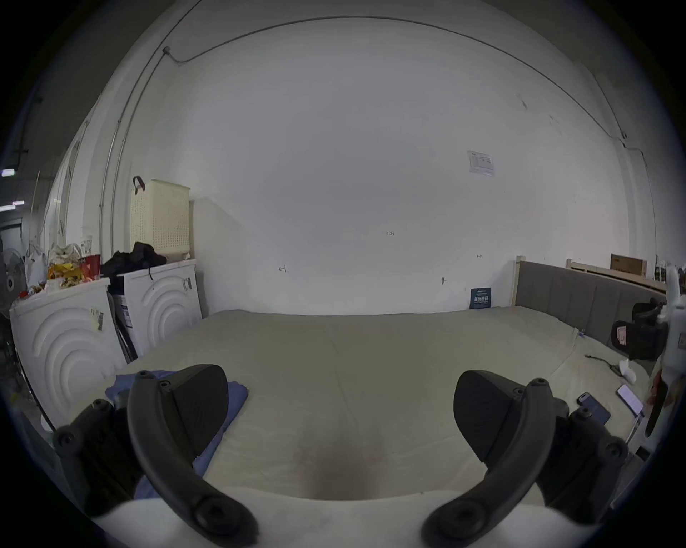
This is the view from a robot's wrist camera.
the surface at column 251, row 283 z distance from camera = 120.8 cm
Distance (the surface at column 473, row 127, the surface at column 294, row 313) = 177.5 cm
more distant of the surface at column 442, row 424 / the surface at column 473, row 127 = The surface at column 473, row 127
camera range to the surface at column 294, row 313 = 122.1 cm
est. distance the surface at column 251, row 283 to the surface at column 202, row 195 = 74.1 cm
the surface at column 239, row 303 vs the surface at column 452, row 175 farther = The surface at column 239, row 303
